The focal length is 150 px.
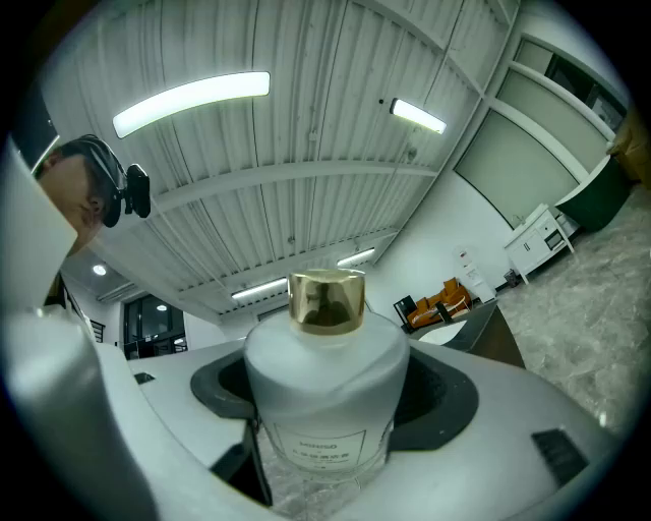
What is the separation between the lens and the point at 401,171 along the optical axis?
87.79 inches

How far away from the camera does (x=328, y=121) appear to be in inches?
53.87

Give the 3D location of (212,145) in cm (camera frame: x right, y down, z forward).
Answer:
(-112.9, -114.3, 105.9)

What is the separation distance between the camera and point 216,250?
215.8 centimetres

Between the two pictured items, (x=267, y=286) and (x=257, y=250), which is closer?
(x=257, y=250)

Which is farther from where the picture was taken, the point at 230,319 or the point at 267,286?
the point at 230,319

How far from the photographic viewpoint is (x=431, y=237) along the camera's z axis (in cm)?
355.9

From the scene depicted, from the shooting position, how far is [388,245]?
16.190 ft

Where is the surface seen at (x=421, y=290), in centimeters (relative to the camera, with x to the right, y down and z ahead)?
(289.6, 87.0, 430.8)

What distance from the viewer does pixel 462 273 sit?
3.00 metres

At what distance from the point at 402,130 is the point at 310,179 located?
1.62m

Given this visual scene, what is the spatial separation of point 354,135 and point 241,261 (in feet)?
8.98

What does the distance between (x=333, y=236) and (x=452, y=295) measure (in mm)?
3091

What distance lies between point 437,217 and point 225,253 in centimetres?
464.0

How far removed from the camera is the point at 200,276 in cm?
242.1

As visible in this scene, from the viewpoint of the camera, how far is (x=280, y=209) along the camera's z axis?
213.8 centimetres

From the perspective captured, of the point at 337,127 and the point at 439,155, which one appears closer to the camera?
the point at 337,127
